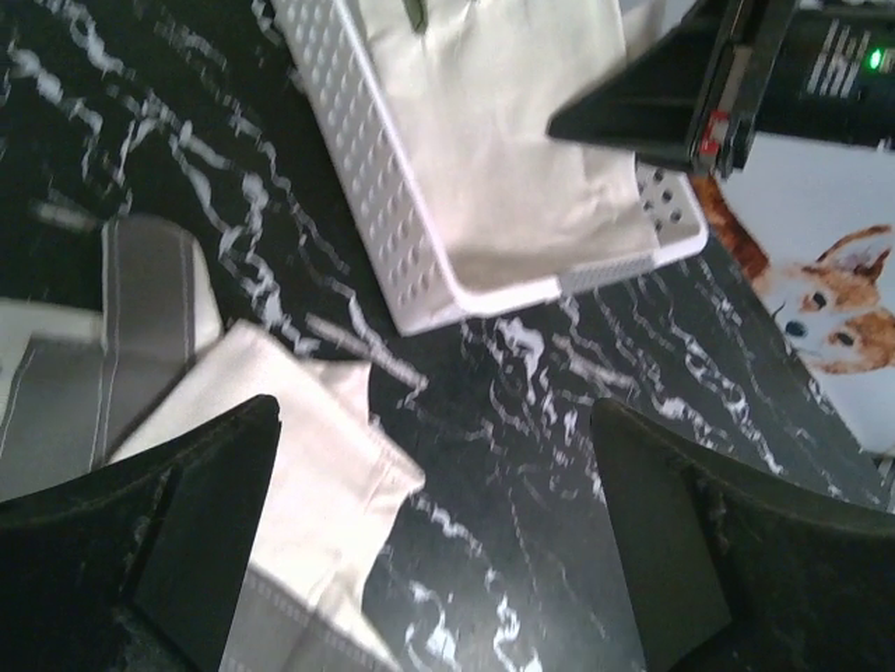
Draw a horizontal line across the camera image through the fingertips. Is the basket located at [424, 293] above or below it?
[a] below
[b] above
b
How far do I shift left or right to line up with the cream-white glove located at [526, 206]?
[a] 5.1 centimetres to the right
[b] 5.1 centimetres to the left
a
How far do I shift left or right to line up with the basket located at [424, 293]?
0.7 centimetres to the left
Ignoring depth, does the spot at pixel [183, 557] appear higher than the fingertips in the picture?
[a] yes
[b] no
b
